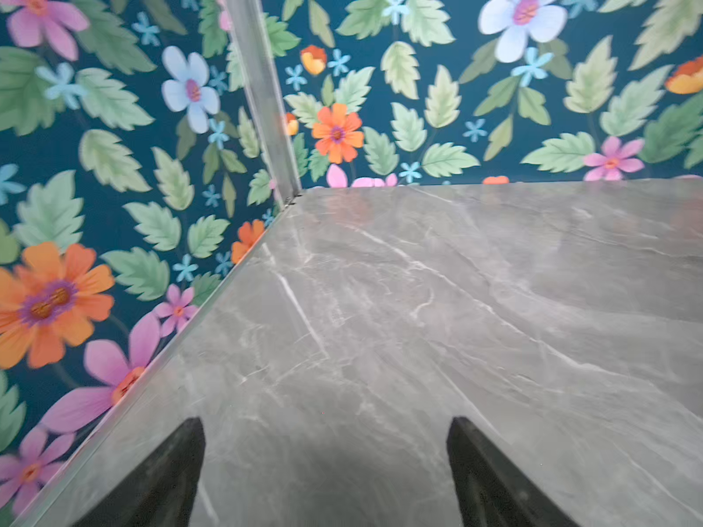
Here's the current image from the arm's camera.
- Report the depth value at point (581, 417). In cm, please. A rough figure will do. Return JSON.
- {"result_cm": 18}
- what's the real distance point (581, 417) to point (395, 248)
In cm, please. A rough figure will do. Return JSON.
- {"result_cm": 21}
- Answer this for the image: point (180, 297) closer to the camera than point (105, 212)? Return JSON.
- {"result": false}
